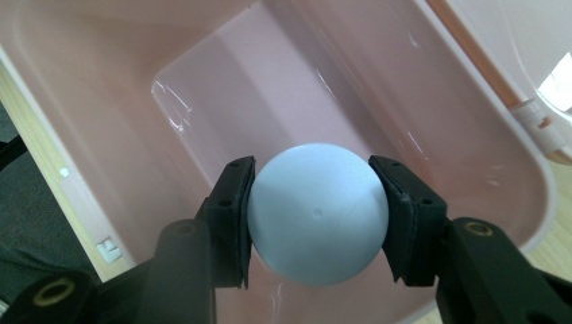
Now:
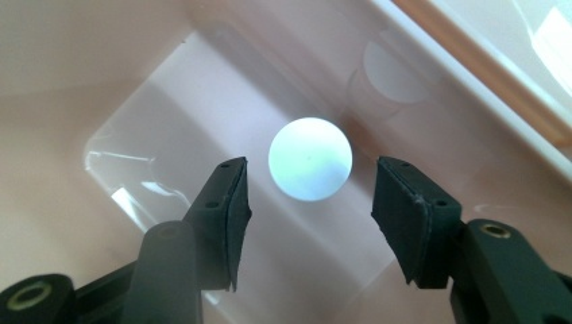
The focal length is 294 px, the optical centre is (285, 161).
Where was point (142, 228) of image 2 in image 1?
[186, 151]
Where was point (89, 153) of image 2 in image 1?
[155, 81]
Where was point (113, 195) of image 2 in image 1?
[169, 119]
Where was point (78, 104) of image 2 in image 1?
[162, 39]
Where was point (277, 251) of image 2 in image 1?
hidden
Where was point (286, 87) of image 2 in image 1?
[325, 60]
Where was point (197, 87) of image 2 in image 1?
[253, 46]
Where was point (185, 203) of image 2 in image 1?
[225, 137]
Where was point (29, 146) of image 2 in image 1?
[122, 63]
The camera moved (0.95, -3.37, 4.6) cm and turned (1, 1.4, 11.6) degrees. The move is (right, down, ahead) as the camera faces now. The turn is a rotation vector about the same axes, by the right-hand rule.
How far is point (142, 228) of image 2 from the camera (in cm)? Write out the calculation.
Same point in image 1: (186, 151)
Lens distortion: small
Corrected for the turn = (186, 151) rotated by (-1, -1.4, -11.6) degrees = (178, 177)
Shift in y = 177 − 228 = -51 px
Pixels from centre = 177 − 161 = 16 px
Depth = (focal length × move down − pixels from centre × move ahead) ÷ shift = (294 × (-3.37) − 16 × 4.6) ÷ (-51) = (-990.78 − 73.6) ÷ (-51) = -1064.38 ÷ (-51) = 20.9 cm
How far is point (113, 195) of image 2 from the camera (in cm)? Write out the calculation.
Same point in image 1: (169, 119)
Lens distortion: small
Corrected for the turn = (169, 119) rotated by (-1, -1.4, -11.6) degrees = (155, 149)
Shift in y = 149 − 195 = -46 px
Pixels from centre = 149 − 161 = -12 px
Depth = (focal length × move down − pixels from centre × move ahead) ÷ shift = (294 × (-3.37) − (-12) × 4.6) ÷ (-46) = (-990.78 − (-55.2)) ÷ (-46) = -935.58 ÷ (-46) = 20.3 cm
